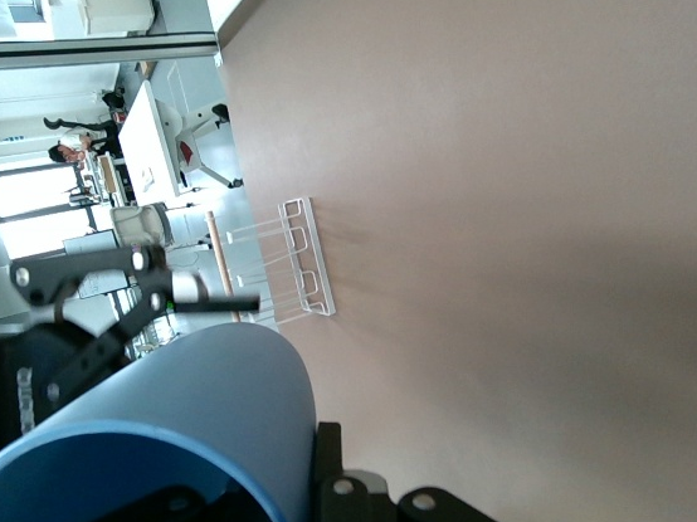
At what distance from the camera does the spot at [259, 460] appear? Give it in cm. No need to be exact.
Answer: From the viewpoint of this photo, the spot at [259, 460] is 10 centimetres away.
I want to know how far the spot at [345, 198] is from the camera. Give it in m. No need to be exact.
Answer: Seen from the camera, the spot at [345, 198] lies at a depth of 0.79 metres.
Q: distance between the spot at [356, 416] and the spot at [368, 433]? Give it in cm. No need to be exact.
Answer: A string stretched from the spot at [356, 416] to the spot at [368, 433] would measure 4 centimetres.
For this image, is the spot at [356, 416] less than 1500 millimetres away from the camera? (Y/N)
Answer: Y.
